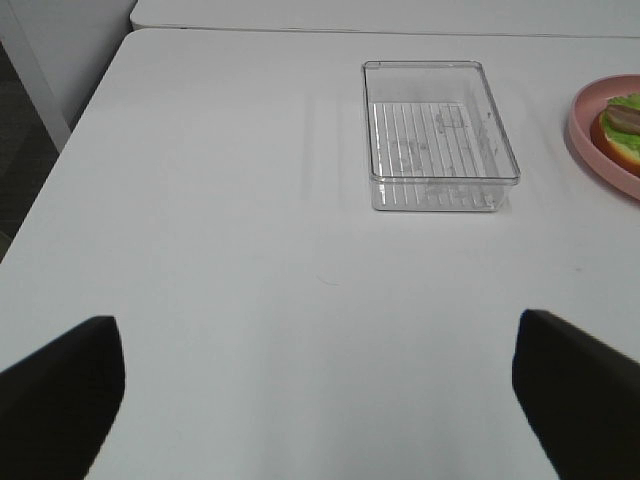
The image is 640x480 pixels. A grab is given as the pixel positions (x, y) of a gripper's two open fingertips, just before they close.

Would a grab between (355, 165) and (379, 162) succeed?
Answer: Yes

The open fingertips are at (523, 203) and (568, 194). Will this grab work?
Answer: No

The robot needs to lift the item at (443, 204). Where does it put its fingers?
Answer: [[353, 142], [377, 141]]

